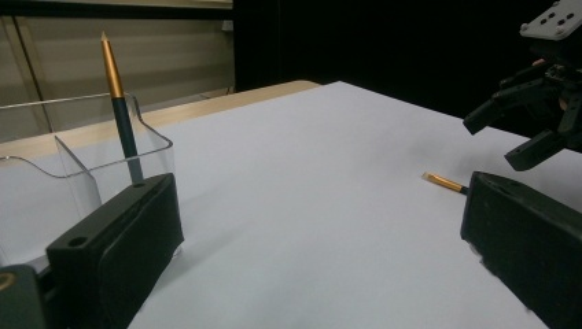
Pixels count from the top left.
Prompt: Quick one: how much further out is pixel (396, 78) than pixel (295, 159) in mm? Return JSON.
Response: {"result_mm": 896}

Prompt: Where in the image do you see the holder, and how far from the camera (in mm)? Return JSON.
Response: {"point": [83, 167], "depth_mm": 148}

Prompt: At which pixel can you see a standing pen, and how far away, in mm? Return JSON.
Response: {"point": [121, 119], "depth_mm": 181}

